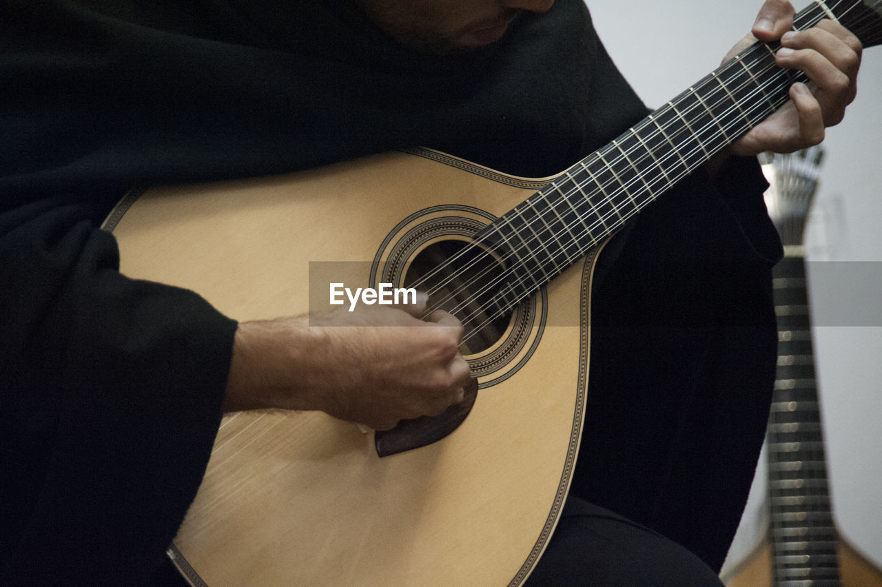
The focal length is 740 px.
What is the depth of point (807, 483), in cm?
77.0
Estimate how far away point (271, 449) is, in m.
0.47
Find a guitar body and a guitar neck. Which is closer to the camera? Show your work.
Guitar body: at (331, 461), depth ≈ 47.4 cm
Guitar neck: at (798, 444), depth ≈ 77.9 cm
Depths: 47.4 < 77.9
Closer: guitar body
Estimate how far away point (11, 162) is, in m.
0.47
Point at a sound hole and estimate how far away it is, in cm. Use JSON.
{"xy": [463, 289], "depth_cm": 53.5}
